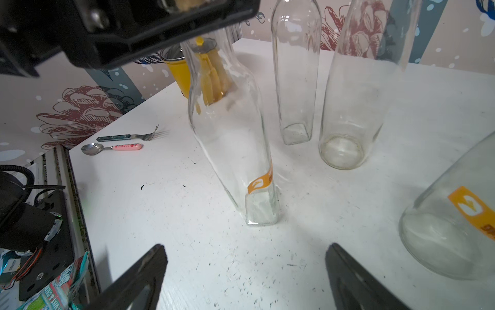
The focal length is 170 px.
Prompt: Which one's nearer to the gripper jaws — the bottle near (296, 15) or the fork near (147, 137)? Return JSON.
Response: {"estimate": "bottle"}

